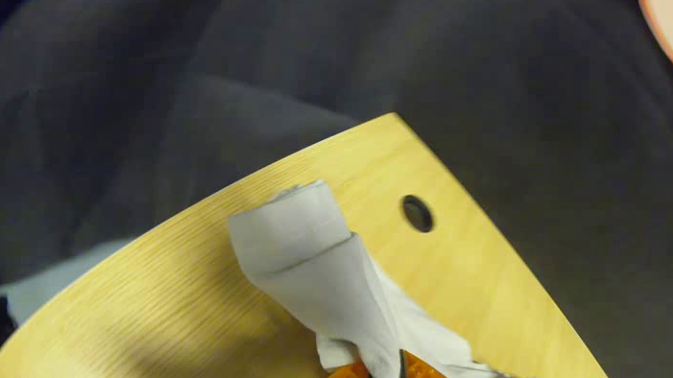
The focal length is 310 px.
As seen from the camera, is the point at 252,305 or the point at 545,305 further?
the point at 545,305

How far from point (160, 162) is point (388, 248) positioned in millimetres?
428

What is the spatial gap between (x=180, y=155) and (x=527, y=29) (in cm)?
56.4

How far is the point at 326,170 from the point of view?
1.187 ft

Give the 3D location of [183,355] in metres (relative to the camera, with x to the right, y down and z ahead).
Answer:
(-0.115, 0.125, 0.168)

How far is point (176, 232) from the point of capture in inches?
8.95

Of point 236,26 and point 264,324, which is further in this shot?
point 236,26

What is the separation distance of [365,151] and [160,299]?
322 millimetres

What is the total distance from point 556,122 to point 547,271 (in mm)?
294

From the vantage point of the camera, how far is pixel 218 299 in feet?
0.676

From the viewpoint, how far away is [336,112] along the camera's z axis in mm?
485

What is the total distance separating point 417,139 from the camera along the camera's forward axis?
48.6 cm

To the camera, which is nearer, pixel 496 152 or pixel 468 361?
pixel 468 361

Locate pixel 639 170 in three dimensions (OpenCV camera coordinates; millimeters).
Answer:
(376, -44, 246)

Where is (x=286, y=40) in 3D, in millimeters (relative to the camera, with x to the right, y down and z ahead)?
(-79, -239, 389)

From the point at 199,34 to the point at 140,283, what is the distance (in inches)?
14.80

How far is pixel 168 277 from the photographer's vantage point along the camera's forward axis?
7.80 inches

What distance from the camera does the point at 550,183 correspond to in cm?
35.4

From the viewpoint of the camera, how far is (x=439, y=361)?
24.9cm

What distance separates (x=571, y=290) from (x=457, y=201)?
0.281 meters

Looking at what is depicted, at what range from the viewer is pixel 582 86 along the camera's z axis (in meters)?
0.268
